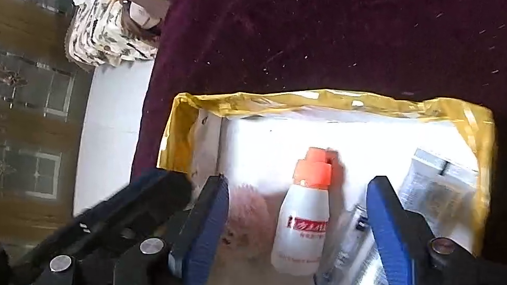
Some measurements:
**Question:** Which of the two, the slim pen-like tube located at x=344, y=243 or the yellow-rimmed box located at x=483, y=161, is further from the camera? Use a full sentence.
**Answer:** In terms of distance to the camera, between the slim pen-like tube located at x=344, y=243 and the yellow-rimmed box located at x=483, y=161 the larger belongs to the slim pen-like tube.

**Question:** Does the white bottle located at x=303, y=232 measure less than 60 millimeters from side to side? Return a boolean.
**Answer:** true

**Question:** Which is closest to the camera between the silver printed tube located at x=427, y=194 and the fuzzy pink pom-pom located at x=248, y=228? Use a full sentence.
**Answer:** For the silver printed tube located at x=427, y=194 versus the fuzzy pink pom-pom located at x=248, y=228, closer to the camera is the silver printed tube.

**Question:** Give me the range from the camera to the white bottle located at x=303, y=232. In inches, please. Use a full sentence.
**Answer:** Measured from the camera, the white bottle located at x=303, y=232 is 5.9 inches away.

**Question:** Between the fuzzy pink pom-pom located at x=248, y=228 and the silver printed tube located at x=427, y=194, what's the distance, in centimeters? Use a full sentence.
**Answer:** The real-world distance between the fuzzy pink pom-pom located at x=248, y=228 and the silver printed tube located at x=427, y=194 is approximately 10.0 centimeters.

